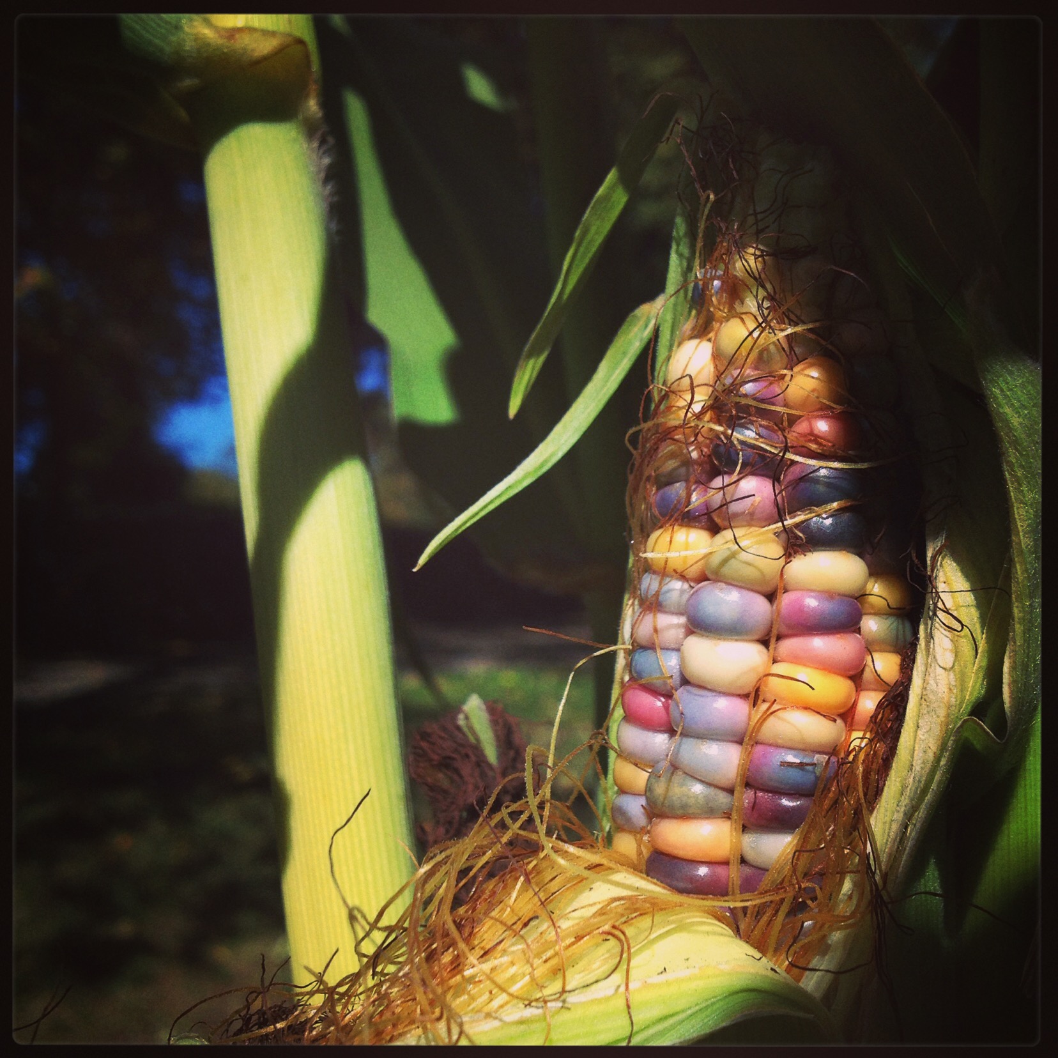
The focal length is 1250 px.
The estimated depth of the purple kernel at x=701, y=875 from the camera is 6 in.
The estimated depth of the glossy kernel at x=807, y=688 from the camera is 6 in.
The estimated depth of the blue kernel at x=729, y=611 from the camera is 6 in.
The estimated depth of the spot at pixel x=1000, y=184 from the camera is 7 in.
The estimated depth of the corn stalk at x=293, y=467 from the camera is 7 in.
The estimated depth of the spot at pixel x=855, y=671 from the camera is 6 in.
